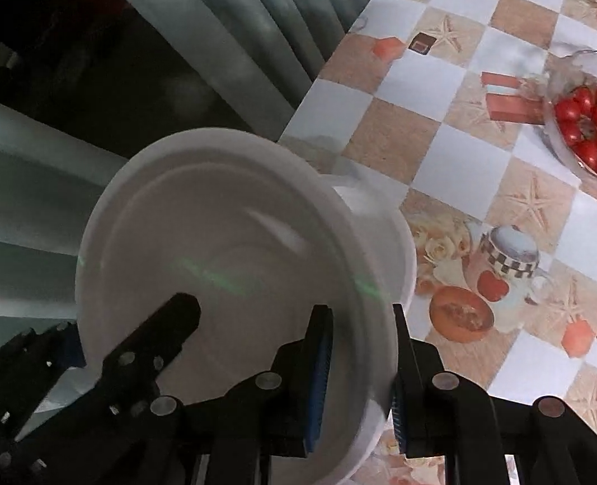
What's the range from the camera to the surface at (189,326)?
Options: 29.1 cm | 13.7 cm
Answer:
13.7 cm
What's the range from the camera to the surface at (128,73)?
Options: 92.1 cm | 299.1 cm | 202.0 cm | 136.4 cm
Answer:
136.4 cm
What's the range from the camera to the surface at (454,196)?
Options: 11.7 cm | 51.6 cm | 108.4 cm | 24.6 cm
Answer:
24.6 cm
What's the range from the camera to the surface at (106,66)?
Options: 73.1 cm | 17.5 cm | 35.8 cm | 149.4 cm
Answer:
149.4 cm
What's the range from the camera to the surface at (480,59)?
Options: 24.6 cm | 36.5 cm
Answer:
24.6 cm
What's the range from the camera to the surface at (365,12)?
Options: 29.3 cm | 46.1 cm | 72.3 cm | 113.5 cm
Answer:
29.3 cm
